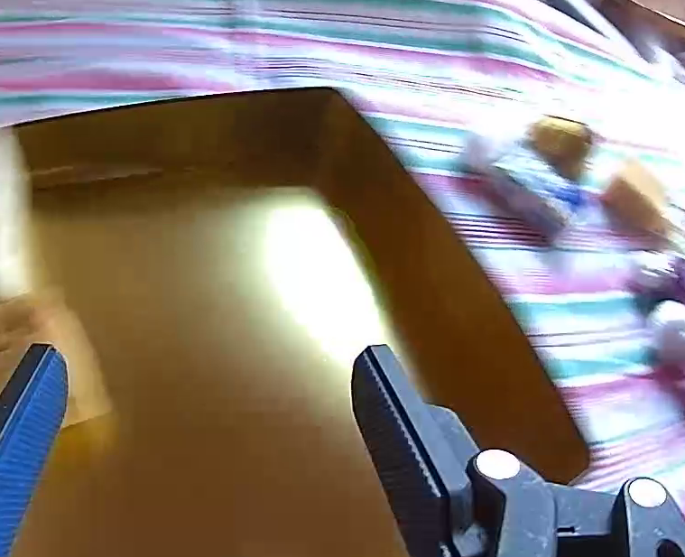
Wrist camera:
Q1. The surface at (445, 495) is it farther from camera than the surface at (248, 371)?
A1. nope

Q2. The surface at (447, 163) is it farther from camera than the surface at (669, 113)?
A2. nope

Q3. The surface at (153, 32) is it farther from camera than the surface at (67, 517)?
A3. yep

